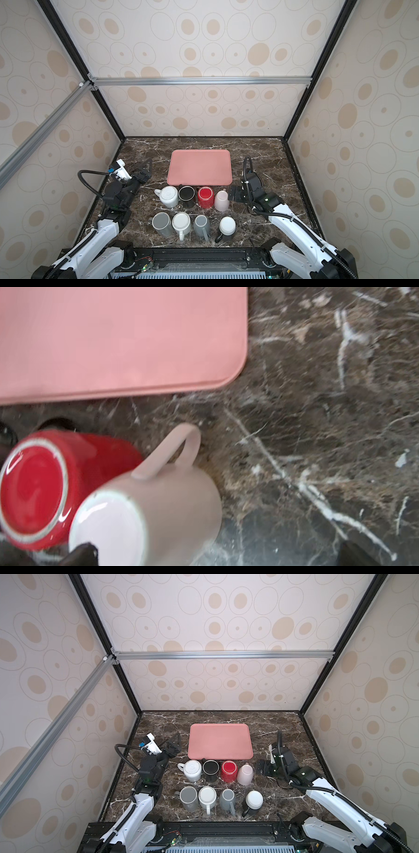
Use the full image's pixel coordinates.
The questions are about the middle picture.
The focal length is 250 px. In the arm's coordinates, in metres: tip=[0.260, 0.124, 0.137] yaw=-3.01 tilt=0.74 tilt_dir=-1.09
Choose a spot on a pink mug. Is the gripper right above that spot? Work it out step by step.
Pink mug: at (171, 501)
Going straight down, the gripper lands at: (260, 511)
Offset right in the image ≈ -0.047 m
Offset up in the image ≈ 0.012 m
Image right, in the arm's axes = (cos(yaw), sin(yaw)) = (cos(-3.01), sin(-3.01)) = (-0.991, -0.131)
Image up, in the arm's axes = (-sin(yaw), cos(yaw)) = (0.131, -0.991)
Move = offset right × image right + offset up × image up = -0.047 × (-0.991, -0.131) + 0.012 × (0.131, -0.991) = (0.048, -0.006) m
Target = tip + move = (0.260, 0.124) + (0.048, -0.006) = (0.308, 0.118) m
Length of the move = √(0.048² + (-0.006)²) = 0.048 m
Lined up (within 0.02 m)? 0.048 ≥ 0.02, so no
